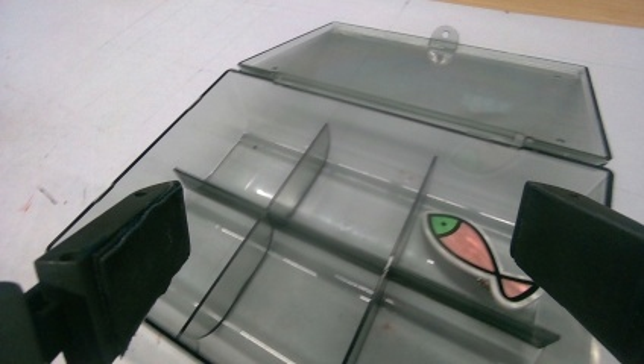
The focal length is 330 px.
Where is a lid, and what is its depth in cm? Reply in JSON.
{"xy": [511, 99], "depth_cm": 20.6}
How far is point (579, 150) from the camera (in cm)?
13.0
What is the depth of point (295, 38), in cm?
27.4
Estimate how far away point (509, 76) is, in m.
0.218
